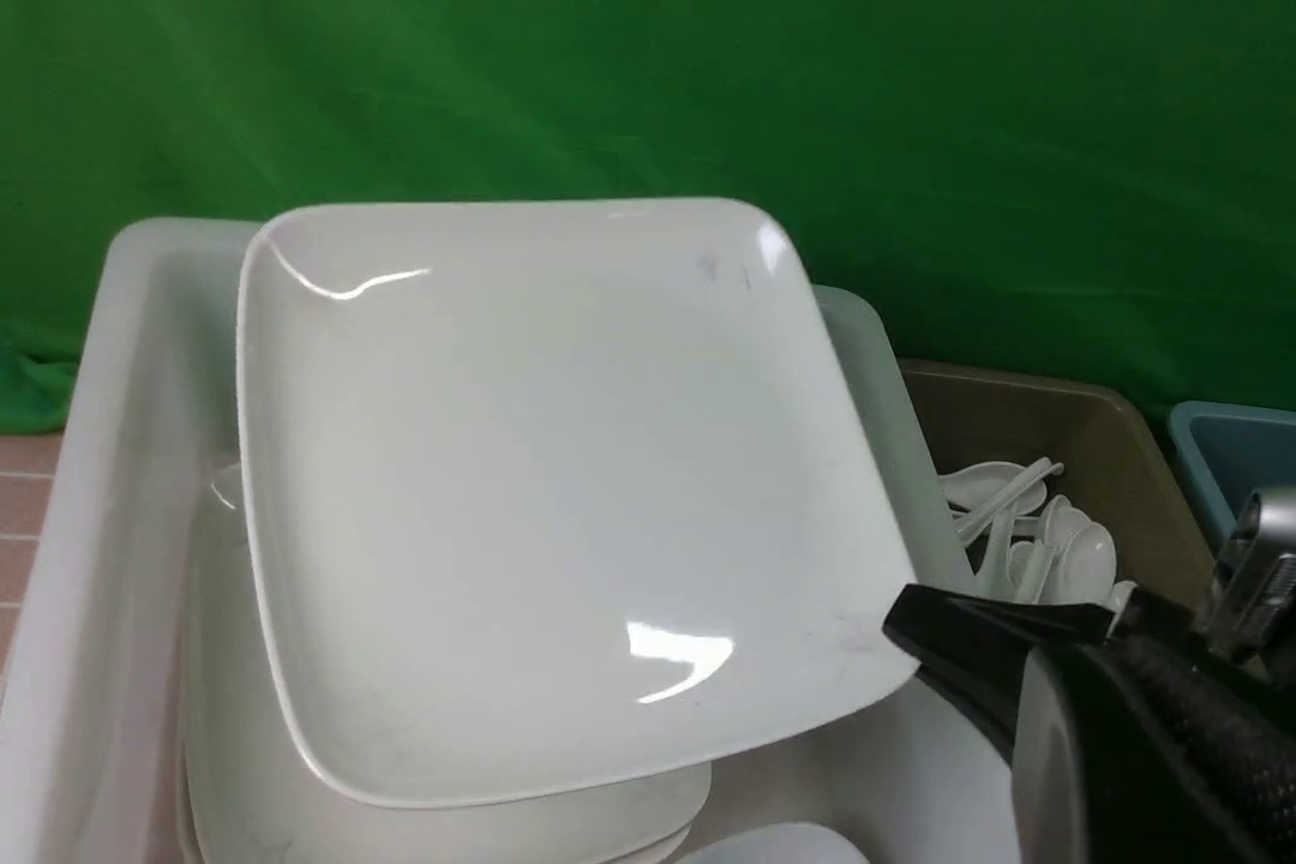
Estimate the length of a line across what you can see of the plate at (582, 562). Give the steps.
True span ≈ 23.3 cm
Edge pixels: (249, 525), (867, 446)
Span in pixels = sqrt((867 - 249)^2 + (525 - 446)^2) = 623 px
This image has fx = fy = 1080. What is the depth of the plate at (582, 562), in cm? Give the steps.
Depth = focal length * true span / span in pixels = 1080 * 23.3 / 623 = 40.4 cm
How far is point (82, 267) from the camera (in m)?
0.59
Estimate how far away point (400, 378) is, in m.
0.41
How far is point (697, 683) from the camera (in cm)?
38.9
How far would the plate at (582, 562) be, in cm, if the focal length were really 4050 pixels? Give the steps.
Depth = focal length * true span / span in pixels = 4050 * 23.3 / 623 = 151.5 cm
